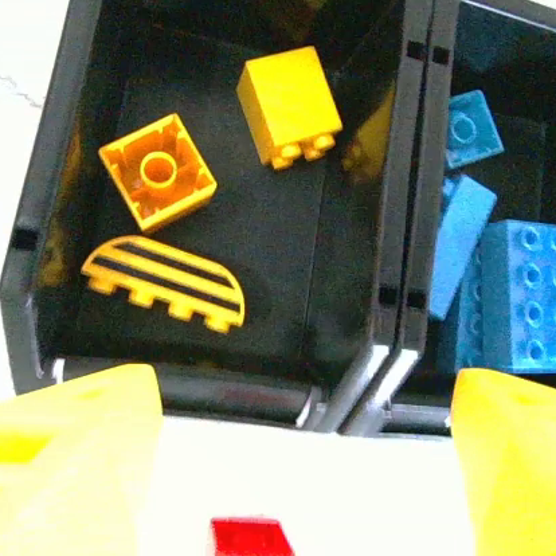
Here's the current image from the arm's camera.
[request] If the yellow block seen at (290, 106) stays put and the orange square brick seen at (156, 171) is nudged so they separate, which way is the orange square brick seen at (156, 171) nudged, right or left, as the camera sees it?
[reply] Left.
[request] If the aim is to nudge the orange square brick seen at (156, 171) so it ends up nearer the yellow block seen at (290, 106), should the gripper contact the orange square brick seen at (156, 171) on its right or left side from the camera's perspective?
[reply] Left.
